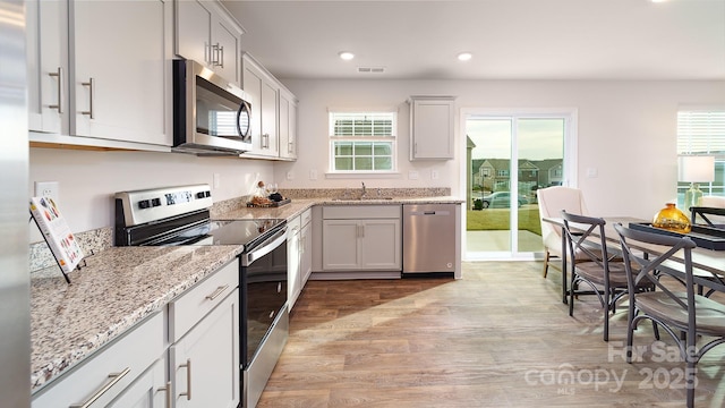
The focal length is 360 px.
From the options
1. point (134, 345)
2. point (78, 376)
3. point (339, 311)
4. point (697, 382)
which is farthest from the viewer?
point (339, 311)

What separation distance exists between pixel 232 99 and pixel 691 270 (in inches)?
102

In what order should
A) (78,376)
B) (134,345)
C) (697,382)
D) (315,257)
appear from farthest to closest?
(315,257) > (697,382) > (134,345) > (78,376)

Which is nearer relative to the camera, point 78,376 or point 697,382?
point 78,376

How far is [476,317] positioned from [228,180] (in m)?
2.39

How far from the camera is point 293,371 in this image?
2.14 meters

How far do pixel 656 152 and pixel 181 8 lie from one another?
553 cm

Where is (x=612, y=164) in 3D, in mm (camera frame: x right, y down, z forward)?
(3235, -506, 4641)

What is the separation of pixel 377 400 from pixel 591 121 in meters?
4.49

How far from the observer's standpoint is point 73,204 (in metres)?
1.46

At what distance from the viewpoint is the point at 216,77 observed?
1.93 metres

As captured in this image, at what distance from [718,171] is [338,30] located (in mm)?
5287

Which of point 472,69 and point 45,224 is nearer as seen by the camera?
point 45,224

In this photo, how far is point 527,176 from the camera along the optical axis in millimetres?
4734

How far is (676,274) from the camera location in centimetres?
197

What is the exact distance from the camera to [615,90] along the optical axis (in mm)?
4613

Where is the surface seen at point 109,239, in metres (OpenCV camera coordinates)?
(-1.14, 0.16, 1.62)

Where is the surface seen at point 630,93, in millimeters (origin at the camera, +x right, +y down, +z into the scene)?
(3449, -1422, 4613)

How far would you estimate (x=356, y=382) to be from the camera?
6.63 ft

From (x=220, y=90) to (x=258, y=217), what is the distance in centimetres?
100

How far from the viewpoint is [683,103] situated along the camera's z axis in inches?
183

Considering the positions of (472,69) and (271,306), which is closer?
(271,306)

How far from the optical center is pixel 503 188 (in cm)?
476
